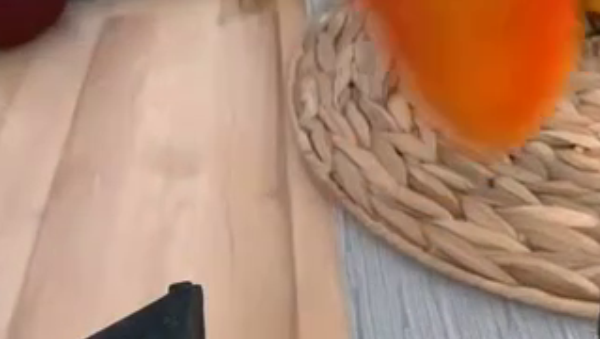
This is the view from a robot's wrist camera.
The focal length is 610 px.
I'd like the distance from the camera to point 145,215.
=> 336 mm
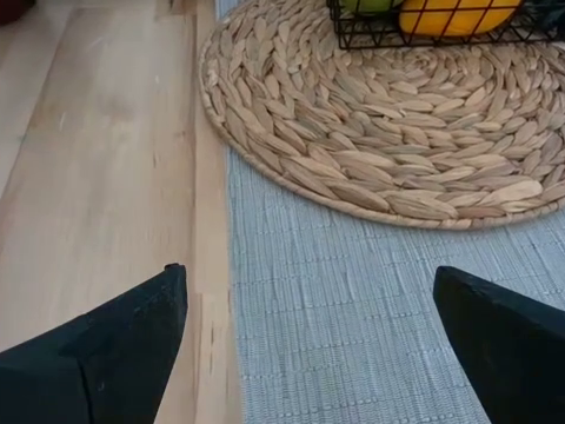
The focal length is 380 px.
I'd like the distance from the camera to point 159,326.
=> 85 mm
